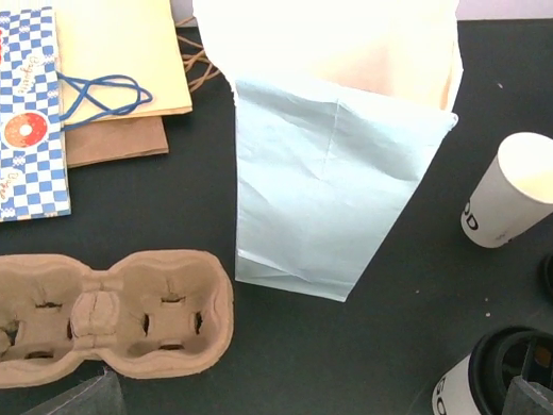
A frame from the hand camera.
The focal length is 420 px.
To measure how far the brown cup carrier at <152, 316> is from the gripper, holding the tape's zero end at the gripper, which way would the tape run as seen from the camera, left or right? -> left
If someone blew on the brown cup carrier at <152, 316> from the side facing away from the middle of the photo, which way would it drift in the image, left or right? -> right
